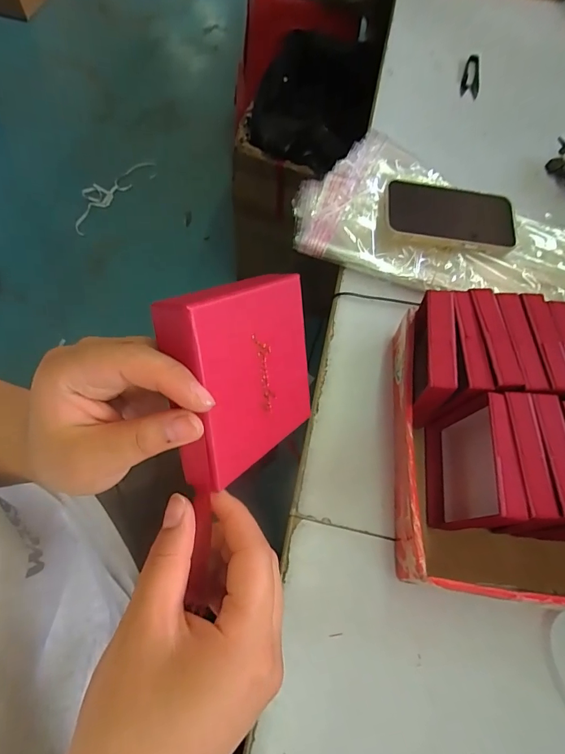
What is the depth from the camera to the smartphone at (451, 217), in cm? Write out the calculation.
Edge pixels: (386, 209), (514, 227)
True span across the line of sight ≈ 14.4 cm
Span in the image = √((514 - 386)² + (227 - 209)²) = 129 px
Focal length ≈ 420 px
Distance = focal length · true span / span in the image = 420 · 14.4 / 129 = 46.9 cm
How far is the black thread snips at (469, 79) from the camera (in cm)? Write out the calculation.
Edge pixels: (479, 56), (472, 98)
True span across the line of sight ≈ 6.6 cm
Span in the image = √((479 - 472)² + (98 - 56)²) = 43 px
Distance = focal length · true span / span in the image = 420 · 6.6 / 43 = 64.5 cm
